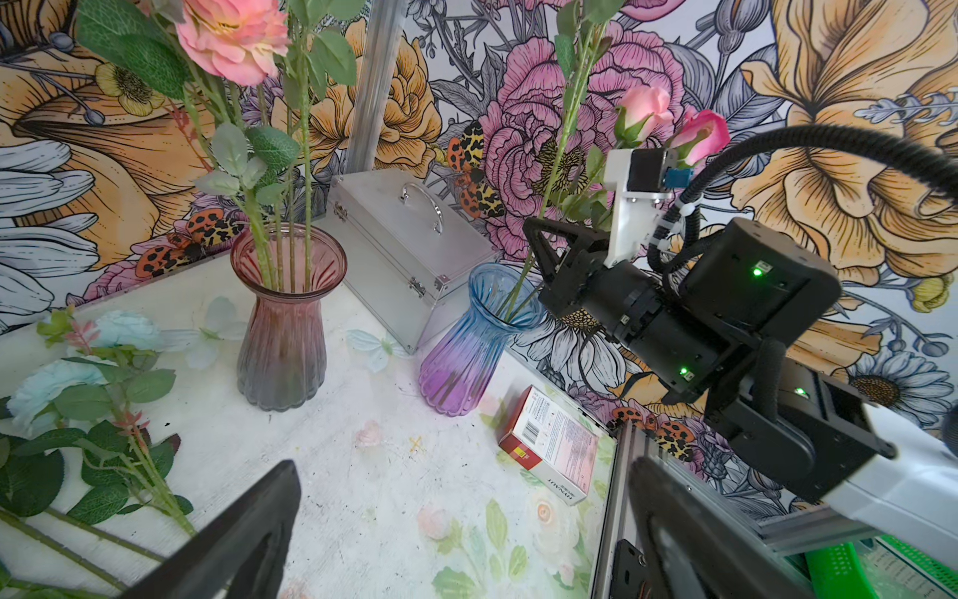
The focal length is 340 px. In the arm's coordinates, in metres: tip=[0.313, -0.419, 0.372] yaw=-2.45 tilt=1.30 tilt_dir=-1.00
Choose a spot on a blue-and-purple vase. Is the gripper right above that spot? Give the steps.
Blue-and-purple vase: at (469, 337)
Spot straight below the gripper: below the picture
Offset right in the picture ~ 0.095 m
Offset up in the picture ~ 0.243 m
Picture right, in the arm's axes = (cos(yaw), sin(yaw)) = (cos(-2.45), sin(-2.45)) = (-0.770, -0.638)
Picture up, in the arm's axes = (-sin(yaw), cos(yaw)) = (0.638, -0.770)
Move = offset right * picture right + offset up * picture up = 0.095 * (-0.770, -0.638) + 0.243 * (0.638, -0.770) = (0.082, -0.248) m
New position = tip + move = (0.313, -0.419) + (0.082, -0.248) = (0.395, -0.667) m
Distance to move = sqrt(0.082**2 + (-0.248)**2) = 0.261 m
Lined up (within 0.02 m)? 0.261 >= 0.02, so no
